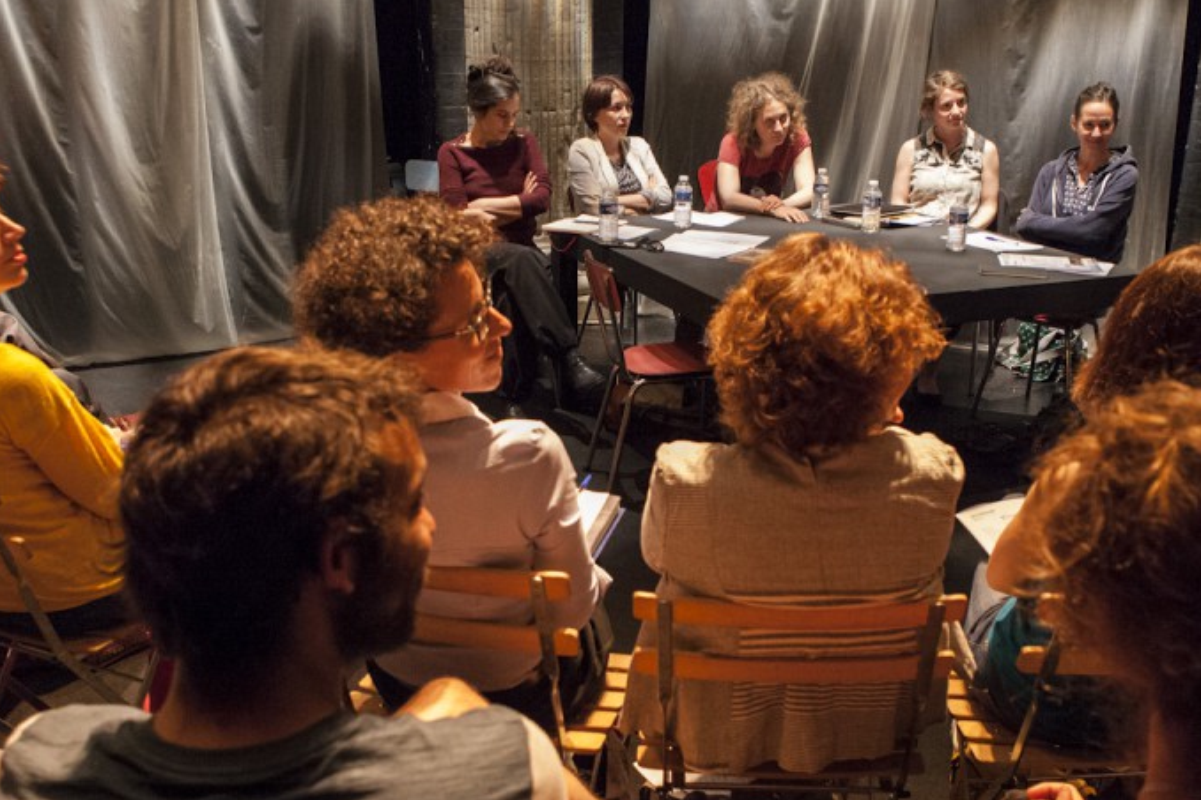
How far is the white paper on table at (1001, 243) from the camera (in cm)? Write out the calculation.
Edges: (969, 231), (1041, 249)
Real span ≈ 28.7 cm
Span in pixels = √((1041 − 969)² + (249 − 231)²) = 74 px
Focal length ≈ 1130 px
Depth = focal length × real span ÷ span in pixels = 1130 × 28.7 ÷ 74 = 438.3 cm
